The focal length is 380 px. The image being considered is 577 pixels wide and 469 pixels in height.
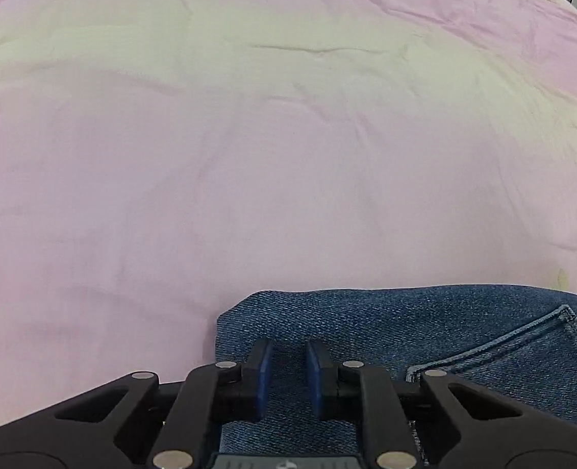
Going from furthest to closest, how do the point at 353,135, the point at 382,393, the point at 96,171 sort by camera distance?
the point at 353,135 → the point at 96,171 → the point at 382,393

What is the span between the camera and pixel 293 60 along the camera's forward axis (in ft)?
1.019

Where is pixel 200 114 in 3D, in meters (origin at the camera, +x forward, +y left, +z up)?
(0.247, 0.061, 0.084)

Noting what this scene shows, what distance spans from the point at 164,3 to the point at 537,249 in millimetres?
439

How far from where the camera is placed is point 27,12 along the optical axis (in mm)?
322

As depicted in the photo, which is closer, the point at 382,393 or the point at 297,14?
the point at 382,393

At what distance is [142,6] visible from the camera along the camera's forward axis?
1.119 feet

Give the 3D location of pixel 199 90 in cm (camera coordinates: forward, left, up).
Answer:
(26.3, 6.6, 10.9)

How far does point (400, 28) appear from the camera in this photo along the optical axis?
1.346 ft

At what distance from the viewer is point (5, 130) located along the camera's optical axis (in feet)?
0.679

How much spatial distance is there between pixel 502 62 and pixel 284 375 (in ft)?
1.643

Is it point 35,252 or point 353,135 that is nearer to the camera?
point 35,252

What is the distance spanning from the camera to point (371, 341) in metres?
0.153

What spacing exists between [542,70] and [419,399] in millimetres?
579

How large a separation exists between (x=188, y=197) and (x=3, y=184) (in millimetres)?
122

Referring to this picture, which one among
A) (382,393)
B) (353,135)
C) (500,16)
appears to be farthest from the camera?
(500,16)

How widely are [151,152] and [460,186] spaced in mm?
216

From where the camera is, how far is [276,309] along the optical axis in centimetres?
15.2

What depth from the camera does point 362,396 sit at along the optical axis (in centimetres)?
8.4

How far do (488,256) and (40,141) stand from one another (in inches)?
12.10

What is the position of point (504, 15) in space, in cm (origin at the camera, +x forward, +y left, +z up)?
(48.9, -36.6, 38.4)

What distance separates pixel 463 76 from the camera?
1.204 ft
